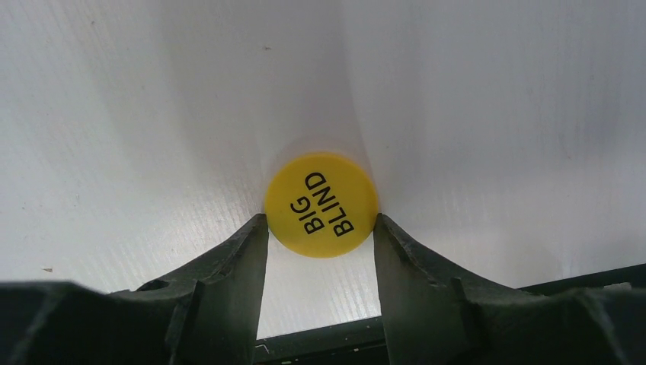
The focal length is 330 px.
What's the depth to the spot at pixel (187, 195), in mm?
That's 148mm.

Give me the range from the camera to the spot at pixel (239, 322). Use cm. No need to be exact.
9cm.

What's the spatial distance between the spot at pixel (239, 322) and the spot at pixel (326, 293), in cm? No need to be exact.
Straight line: 8cm.

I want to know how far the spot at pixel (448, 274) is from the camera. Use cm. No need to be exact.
Its depth is about 8cm.

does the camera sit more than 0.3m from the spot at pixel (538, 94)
no

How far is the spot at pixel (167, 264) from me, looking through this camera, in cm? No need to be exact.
It's 16cm away.

